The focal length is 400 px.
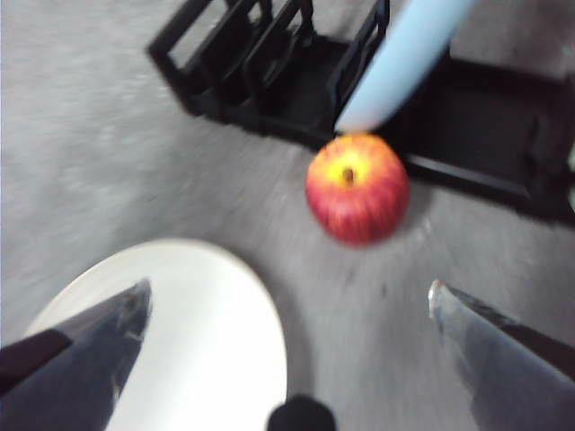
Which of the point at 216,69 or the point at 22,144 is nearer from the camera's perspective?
the point at 216,69

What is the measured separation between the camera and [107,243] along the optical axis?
34.6 cm

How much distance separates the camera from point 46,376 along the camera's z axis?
8.1 cm

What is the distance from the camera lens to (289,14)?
32.8 centimetres

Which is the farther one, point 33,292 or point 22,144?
point 22,144

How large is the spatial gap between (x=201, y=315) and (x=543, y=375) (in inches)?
9.72

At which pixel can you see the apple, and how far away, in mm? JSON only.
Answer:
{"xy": [357, 187], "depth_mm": 249}

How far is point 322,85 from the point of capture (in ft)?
1.21

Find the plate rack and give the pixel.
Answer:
(269, 72)

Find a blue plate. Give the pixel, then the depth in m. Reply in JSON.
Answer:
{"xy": [404, 54], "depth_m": 0.190}

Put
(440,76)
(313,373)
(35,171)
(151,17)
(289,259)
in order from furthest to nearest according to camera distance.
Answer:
(151,17) → (35,171) → (440,76) → (289,259) → (313,373)

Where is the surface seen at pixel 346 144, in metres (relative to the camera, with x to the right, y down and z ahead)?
(0.034, -0.046, 0.264)

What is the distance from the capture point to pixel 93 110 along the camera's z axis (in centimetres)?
43.1

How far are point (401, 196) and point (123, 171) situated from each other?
26.2 cm

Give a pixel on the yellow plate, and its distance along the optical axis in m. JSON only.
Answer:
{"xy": [170, 333], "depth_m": 0.298}

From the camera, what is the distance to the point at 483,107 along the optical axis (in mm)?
323

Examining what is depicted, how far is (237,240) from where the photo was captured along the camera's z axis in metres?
0.32

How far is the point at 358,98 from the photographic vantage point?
0.22m

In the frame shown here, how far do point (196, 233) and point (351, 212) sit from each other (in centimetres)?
14.5

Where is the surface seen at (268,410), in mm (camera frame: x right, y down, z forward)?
(-16, 119, 245)

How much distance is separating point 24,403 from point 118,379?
0.114 feet
